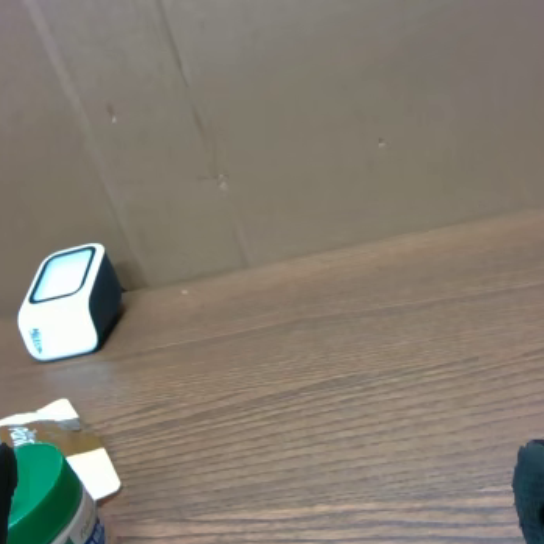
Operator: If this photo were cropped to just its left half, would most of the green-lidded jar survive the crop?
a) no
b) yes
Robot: b
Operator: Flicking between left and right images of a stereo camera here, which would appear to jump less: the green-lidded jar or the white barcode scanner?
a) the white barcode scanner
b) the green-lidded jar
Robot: a
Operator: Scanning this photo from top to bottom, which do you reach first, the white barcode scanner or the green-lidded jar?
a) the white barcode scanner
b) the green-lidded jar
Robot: a
